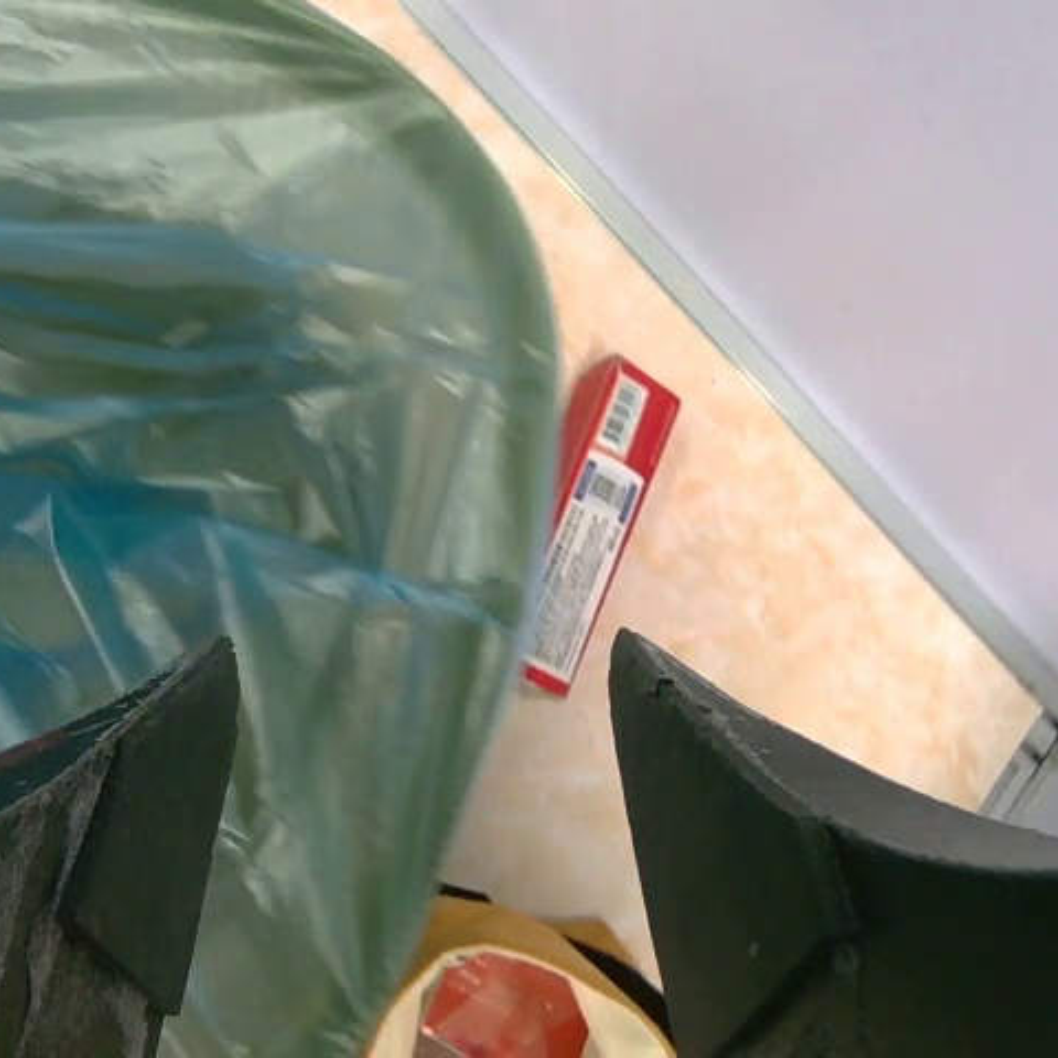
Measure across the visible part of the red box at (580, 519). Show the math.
Physical span: about 17.8 cm
Edges: (525, 669), (637, 369)
Span in the image = sqrt((637 - 525)^2 + (669 - 369)^2) = 320 px
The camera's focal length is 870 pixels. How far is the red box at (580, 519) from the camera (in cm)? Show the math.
Depth = focal length * physical span / span in the image = 870 * 17.8 / 320 = 48.4 cm
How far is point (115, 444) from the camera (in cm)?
19.5
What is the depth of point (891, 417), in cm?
53.8
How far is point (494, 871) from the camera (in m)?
0.464
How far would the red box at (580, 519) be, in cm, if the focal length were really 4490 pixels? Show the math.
Depth = focal length * physical span / span in the image = 4490 * 17.8 / 320 = 249.8 cm
